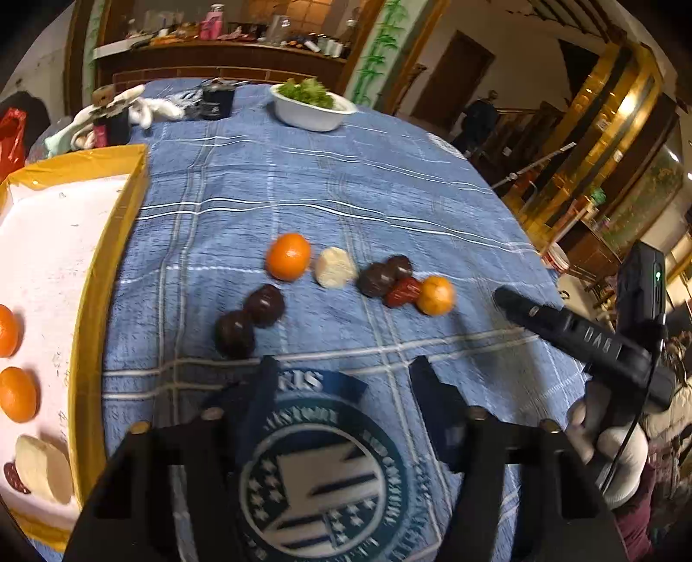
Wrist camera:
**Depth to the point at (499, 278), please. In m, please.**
0.308 metres

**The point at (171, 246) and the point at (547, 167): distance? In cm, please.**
233.9 centimetres

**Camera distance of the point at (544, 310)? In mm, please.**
144 millimetres

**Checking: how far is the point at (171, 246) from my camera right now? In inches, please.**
6.8 inches

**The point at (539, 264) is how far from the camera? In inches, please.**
15.1 inches

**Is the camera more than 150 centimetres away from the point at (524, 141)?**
yes

